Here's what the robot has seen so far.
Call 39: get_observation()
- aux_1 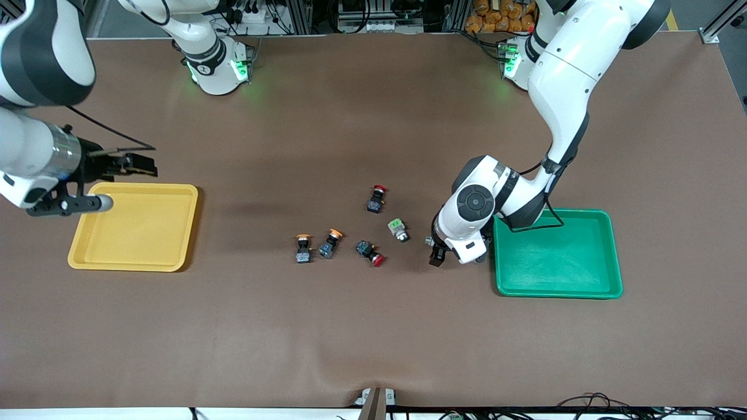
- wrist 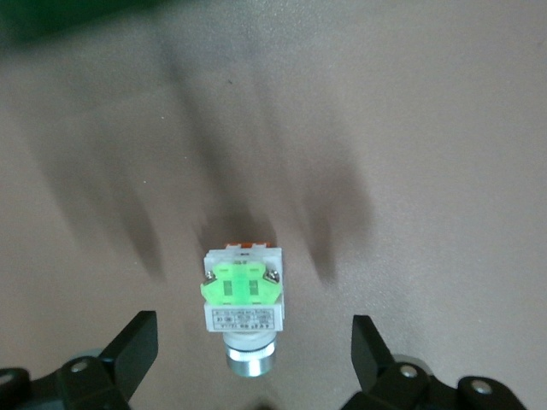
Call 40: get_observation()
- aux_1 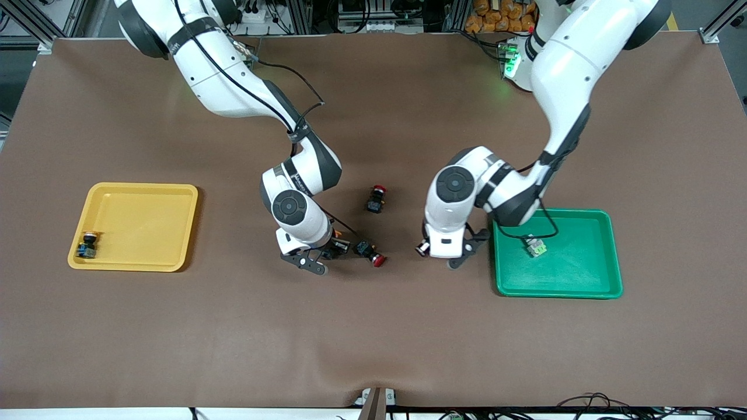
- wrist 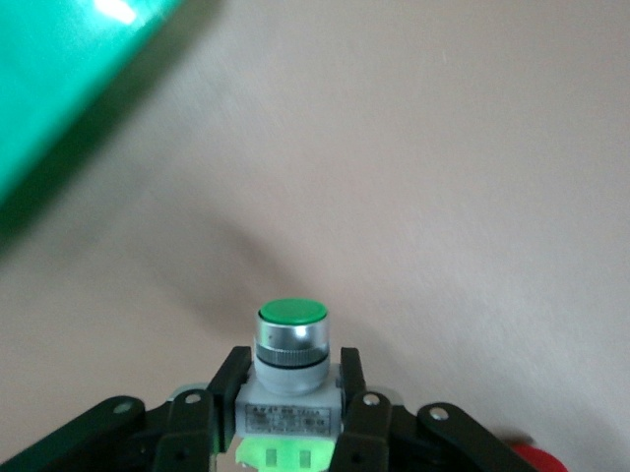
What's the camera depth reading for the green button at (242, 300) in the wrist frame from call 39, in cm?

15.4

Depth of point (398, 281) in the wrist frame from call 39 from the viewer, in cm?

17.7

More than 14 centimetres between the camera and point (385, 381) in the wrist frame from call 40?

yes

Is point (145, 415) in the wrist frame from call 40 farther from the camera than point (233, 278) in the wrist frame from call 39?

no

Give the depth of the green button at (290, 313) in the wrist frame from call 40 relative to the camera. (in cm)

13.8

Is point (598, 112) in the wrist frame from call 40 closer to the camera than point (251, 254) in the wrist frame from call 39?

no

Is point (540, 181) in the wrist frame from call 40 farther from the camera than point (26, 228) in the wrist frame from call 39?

yes

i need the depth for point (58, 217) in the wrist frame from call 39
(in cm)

17.6

